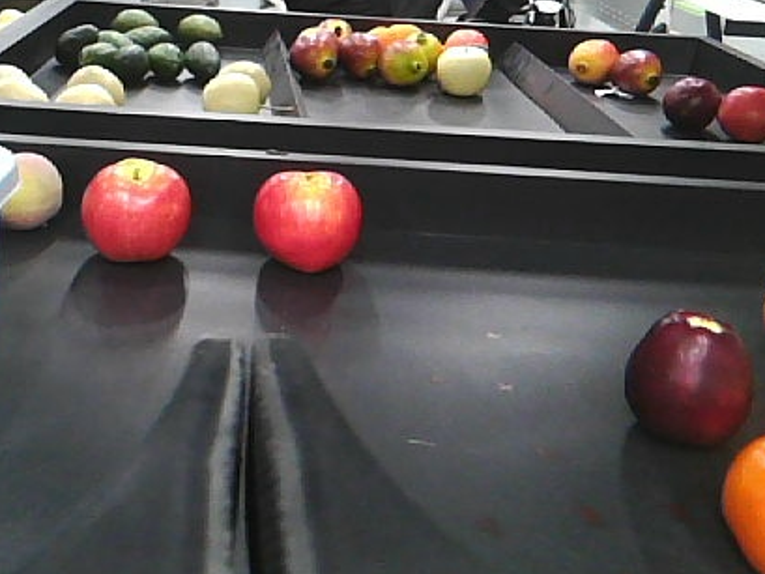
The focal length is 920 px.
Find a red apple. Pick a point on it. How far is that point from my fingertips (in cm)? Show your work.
Where the fingertips would meet: pixel (247, 405), depth: about 12.0 cm
Red apple: pixel (135, 204), depth: about 79.8 cm
Forward = object depth - fingertip depth = 79.8 - 12.0 = 67.8 cm
Right of the fingertips: about -9.6 cm
Down from the fingertips: about -0.4 cm
Total distance = sqrt(forward^2 + right^2 + down^2) = sqrt(67.8^2 + (-9.6)^2 + (-0.4)^2) = 68.5 cm
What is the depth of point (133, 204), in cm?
79.8
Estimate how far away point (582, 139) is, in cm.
101.9
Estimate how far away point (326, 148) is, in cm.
103.1
